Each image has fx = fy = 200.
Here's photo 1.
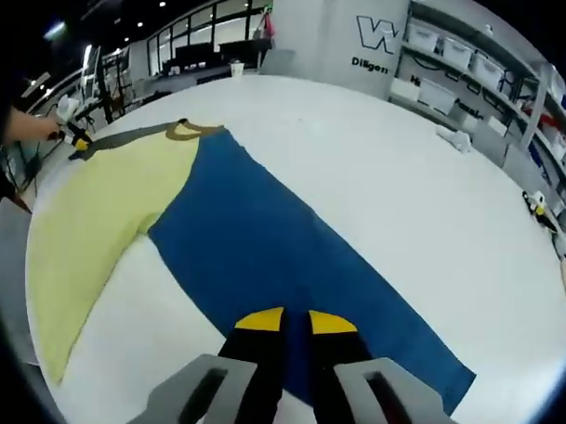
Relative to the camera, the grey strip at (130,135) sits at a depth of 13.3 in.
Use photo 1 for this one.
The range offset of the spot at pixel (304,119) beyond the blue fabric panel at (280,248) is 8.4 in.
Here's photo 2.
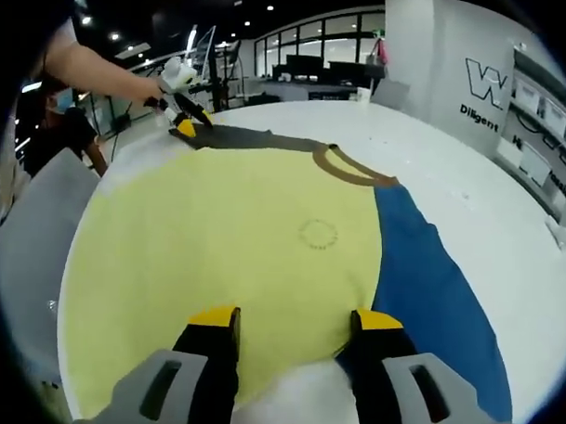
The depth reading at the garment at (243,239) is 6.6 in.
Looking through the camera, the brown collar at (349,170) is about 10.0 in away.
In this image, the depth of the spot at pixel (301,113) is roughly 21.0 in.
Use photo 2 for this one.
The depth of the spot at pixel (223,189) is 8.9 in.
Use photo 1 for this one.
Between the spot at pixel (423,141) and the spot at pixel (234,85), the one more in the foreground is the spot at pixel (423,141).
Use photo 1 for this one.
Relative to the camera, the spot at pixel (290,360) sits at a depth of 3.5 in.
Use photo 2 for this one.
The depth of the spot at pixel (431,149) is 14.9 in.
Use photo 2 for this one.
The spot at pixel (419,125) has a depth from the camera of 23.4 in.
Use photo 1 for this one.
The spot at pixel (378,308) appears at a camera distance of 4.5 in.
